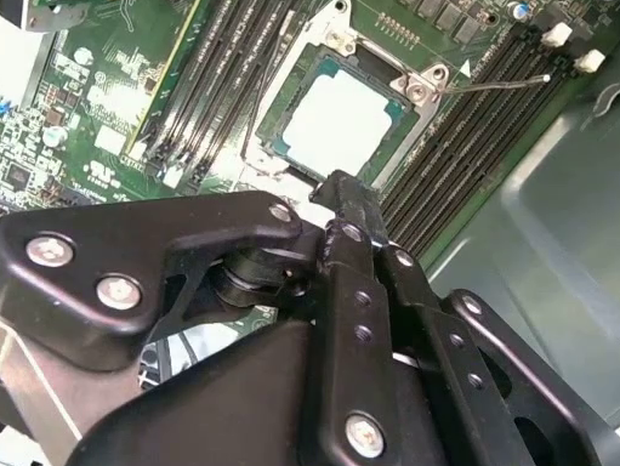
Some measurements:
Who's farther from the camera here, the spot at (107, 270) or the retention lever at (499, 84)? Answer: The retention lever at (499, 84)
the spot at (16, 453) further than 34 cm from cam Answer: No
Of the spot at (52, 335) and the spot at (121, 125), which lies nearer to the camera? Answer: The spot at (52, 335)
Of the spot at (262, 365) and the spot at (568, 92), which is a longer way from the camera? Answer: The spot at (568, 92)
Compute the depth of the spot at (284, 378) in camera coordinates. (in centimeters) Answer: 7.4 cm
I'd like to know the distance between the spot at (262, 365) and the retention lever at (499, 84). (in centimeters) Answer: 20.1 cm
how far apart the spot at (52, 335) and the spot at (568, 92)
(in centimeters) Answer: 24.6 cm
